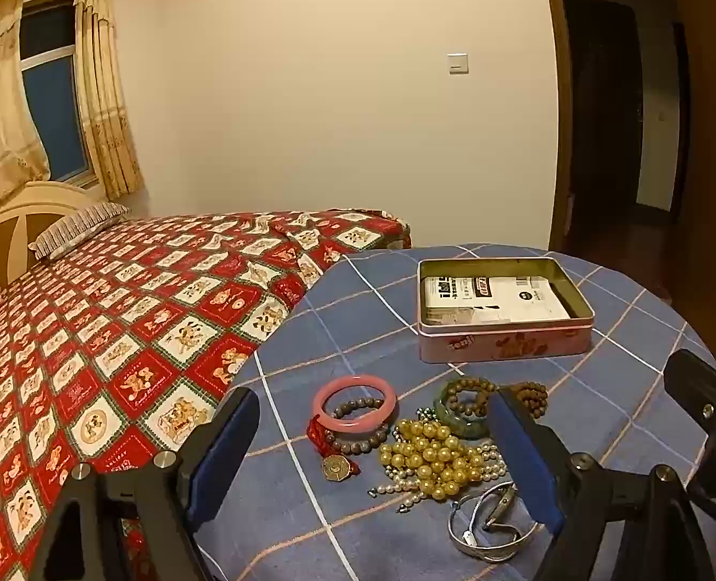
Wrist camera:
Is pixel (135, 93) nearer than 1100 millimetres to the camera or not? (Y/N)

N

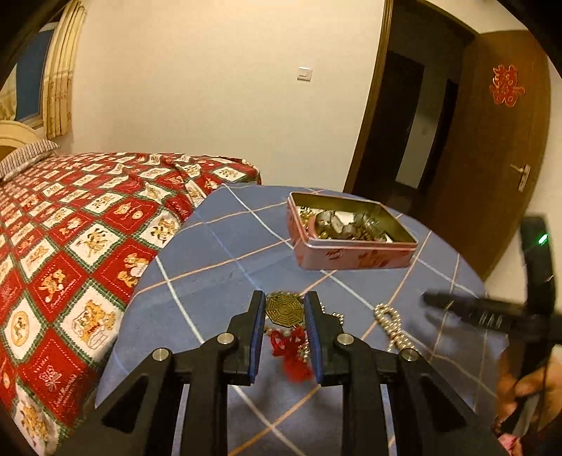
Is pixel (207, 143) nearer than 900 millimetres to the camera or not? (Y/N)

N

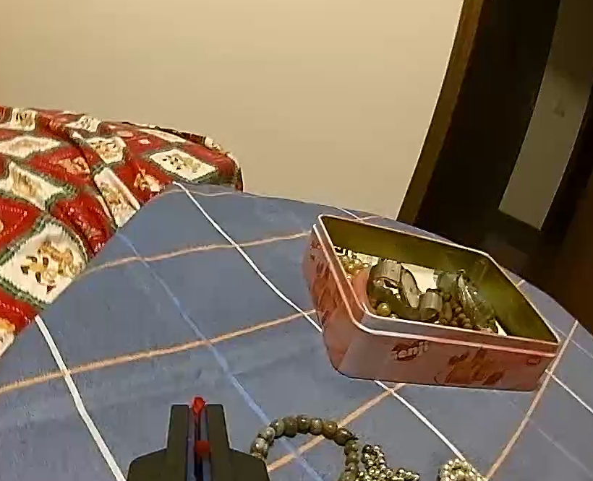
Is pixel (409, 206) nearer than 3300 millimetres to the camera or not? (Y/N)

Y

